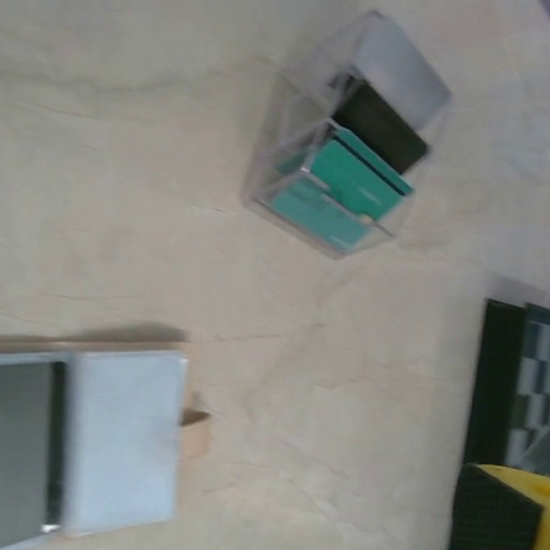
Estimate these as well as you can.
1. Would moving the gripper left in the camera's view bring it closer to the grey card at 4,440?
Yes
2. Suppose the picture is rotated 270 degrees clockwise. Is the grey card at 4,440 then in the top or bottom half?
Bottom
